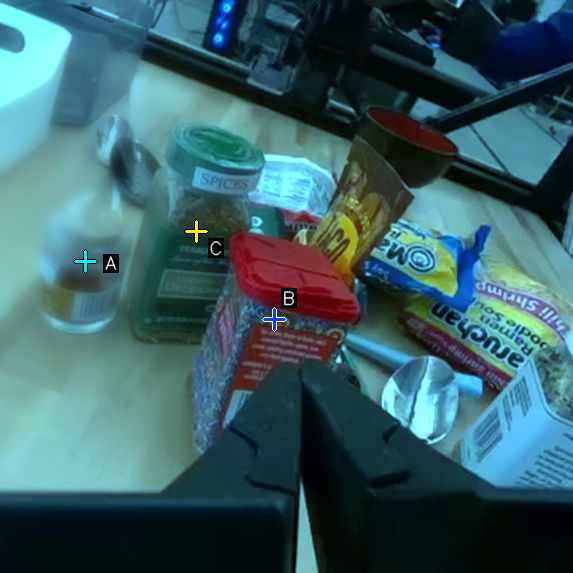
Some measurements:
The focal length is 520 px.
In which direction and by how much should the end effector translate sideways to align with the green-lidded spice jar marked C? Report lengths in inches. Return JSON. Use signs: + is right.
{"right_in": -1.3}
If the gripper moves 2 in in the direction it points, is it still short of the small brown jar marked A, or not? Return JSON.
{"estimate": true}
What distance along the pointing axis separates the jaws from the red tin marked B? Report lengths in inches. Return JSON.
{"estimate_in": 2.8}
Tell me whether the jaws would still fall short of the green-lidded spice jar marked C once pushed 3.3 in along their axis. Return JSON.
{"estimate": true}
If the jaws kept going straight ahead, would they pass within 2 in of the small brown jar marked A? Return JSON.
{"estimate": false}
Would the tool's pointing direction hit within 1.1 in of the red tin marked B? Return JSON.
{"estimate": true}
